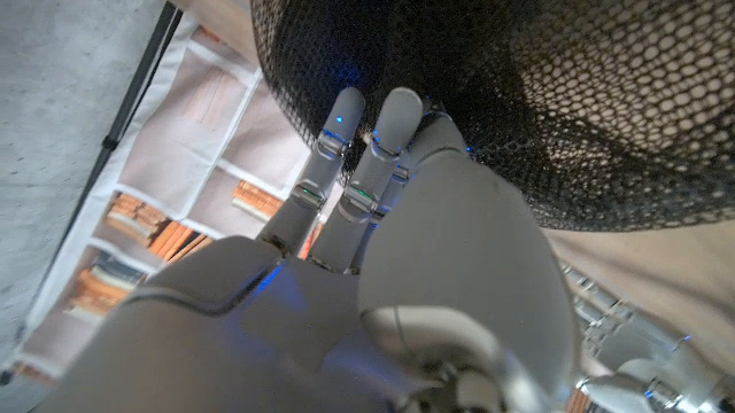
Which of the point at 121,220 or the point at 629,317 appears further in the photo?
the point at 121,220

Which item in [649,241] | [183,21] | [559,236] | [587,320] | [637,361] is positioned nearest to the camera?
[649,241]

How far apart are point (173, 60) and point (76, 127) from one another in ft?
0.999

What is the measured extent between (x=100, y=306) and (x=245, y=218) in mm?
399

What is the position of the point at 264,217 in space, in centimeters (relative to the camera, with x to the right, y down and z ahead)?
(-27.0, 0.4, 64.2)

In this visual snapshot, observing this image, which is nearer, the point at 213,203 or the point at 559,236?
the point at 559,236

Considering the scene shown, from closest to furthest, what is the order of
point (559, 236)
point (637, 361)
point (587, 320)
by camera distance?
point (637, 361), point (587, 320), point (559, 236)

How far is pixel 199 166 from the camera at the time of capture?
0.619m

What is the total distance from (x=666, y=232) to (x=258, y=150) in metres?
0.701

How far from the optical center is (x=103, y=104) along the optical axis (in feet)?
2.167

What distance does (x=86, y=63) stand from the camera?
57.7 centimetres

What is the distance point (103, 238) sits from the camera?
614 mm

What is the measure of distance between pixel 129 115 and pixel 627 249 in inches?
38.10

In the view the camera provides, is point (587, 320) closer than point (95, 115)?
Yes

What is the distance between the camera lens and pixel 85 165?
69.9 centimetres

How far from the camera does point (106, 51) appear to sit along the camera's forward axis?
598 millimetres

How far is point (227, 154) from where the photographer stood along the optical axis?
62.3 cm

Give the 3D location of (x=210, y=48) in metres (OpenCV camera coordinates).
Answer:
(-0.378, -0.362, 0.598)

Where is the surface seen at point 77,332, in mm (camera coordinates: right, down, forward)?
(-718, 263, 622)

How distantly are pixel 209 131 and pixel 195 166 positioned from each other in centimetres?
8.6

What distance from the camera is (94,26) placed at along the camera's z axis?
1.814ft

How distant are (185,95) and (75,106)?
0.856 ft

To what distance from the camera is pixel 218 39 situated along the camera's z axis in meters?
0.598
